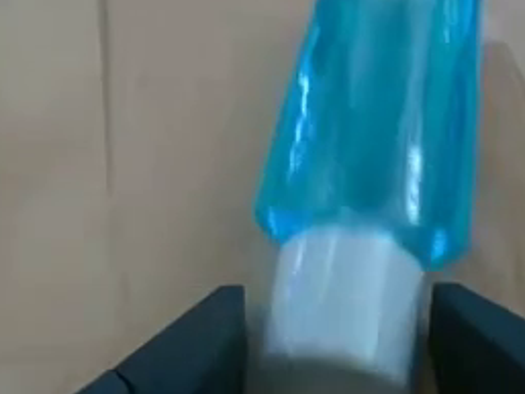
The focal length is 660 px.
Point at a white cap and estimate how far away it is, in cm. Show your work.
Position in the image: (340, 294)
Opposite edges: (273, 289), (419, 315)
Span in pixels = √((419 - 273)² + (315 - 289)²) = 148 px
Actual span ≈ 2.1 cm
Depth = focal length · actual span / span in pixels = 660 · 2.1 / 148 = 9.4 cm
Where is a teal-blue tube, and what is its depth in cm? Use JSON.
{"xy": [372, 101], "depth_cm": 11.0}
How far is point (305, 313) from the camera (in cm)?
9.2
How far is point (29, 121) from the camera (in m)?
0.136
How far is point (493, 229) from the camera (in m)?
0.123
